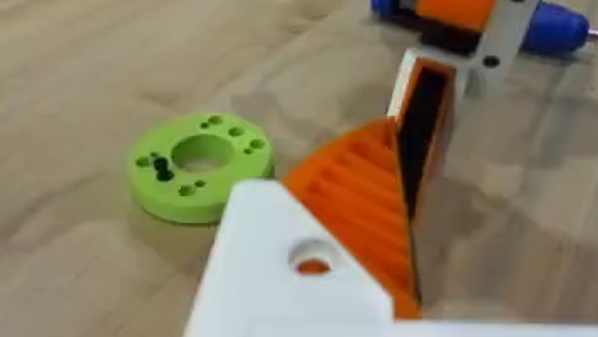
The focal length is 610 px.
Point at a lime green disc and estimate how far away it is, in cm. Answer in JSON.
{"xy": [206, 151], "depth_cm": 37.7}
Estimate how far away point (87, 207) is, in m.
0.355
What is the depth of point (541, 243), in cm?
37.8
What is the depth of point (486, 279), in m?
0.351
